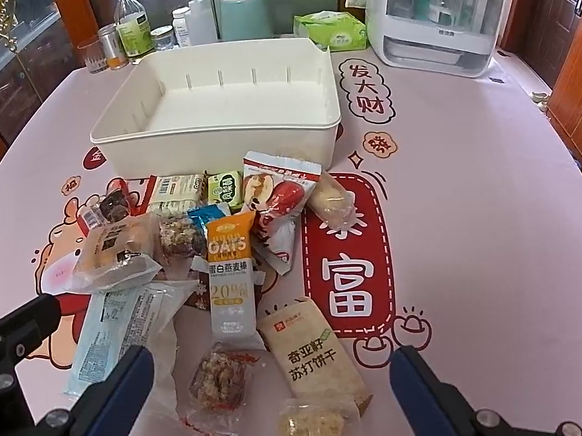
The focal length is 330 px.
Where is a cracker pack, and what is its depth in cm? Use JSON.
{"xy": [314, 354], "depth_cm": 28.8}
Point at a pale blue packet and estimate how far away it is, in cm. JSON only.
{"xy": [118, 329], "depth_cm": 28.6}
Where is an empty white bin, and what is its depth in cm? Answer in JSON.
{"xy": [216, 144], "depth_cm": 36.8}
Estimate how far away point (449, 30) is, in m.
0.435
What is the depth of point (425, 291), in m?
0.323
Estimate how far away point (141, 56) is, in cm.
62.9
